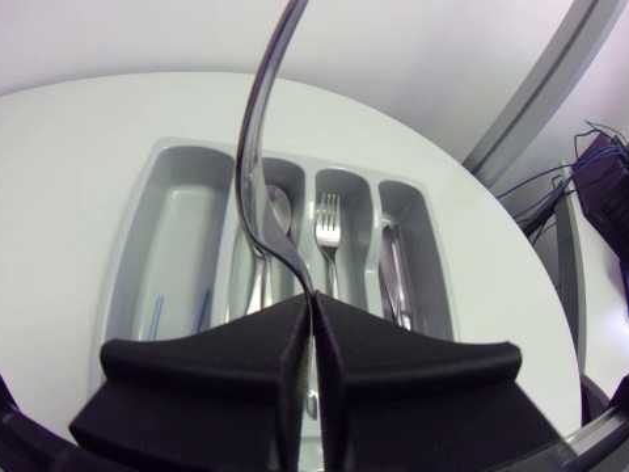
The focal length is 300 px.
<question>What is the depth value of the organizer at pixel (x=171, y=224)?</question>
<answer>26.6 cm</answer>
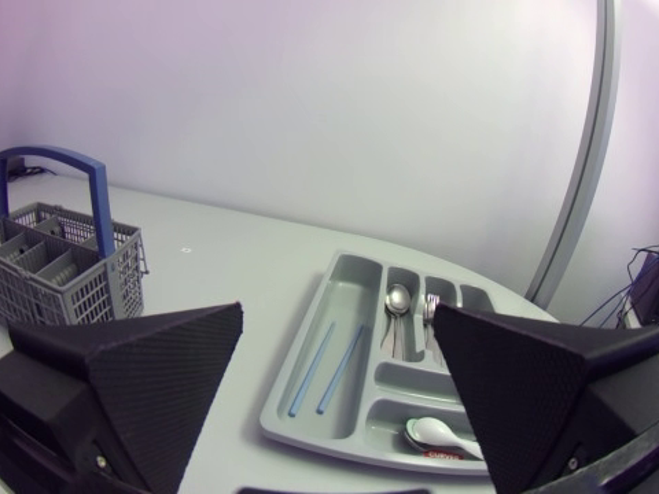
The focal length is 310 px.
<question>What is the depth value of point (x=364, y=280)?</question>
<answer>54.1 cm</answer>
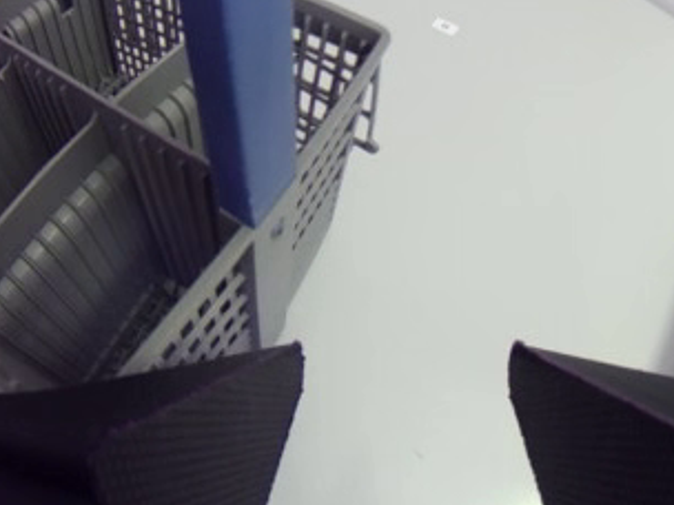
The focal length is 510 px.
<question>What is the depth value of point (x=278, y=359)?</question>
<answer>10.5 cm</answer>
